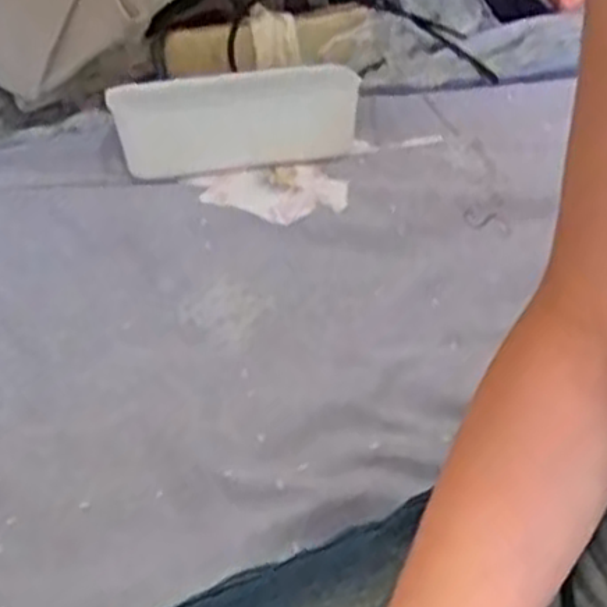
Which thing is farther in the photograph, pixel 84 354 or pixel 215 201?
pixel 215 201

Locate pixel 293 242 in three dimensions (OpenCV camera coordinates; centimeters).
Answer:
(-0.8, -4.7, 79.3)

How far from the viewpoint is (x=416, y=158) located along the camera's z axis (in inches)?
35.07

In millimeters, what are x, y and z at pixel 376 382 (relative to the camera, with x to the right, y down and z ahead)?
(49, 52, 663)

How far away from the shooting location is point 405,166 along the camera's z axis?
2.887ft

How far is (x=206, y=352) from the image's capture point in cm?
70.5

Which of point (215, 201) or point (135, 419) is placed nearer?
point (135, 419)

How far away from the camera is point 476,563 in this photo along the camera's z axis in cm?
37.4

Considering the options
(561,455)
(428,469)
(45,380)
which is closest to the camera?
(561,455)

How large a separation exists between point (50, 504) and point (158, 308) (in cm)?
18.5

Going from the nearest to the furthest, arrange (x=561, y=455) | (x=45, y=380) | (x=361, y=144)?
(x=561, y=455) < (x=45, y=380) < (x=361, y=144)

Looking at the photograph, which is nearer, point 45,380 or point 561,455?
point 561,455

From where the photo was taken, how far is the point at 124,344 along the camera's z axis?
2.332 ft

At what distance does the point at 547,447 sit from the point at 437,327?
32.8cm

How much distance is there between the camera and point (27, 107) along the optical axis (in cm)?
97.8

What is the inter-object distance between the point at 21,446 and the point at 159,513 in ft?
0.370

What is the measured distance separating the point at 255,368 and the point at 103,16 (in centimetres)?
44.2

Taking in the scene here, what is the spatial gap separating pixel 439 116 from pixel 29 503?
0.522m

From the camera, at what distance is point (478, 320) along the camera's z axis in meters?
0.730

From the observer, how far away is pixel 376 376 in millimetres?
668

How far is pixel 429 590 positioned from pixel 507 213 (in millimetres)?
512

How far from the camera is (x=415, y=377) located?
669 millimetres

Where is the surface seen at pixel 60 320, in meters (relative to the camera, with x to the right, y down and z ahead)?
(-0.177, 0.013, 0.732)
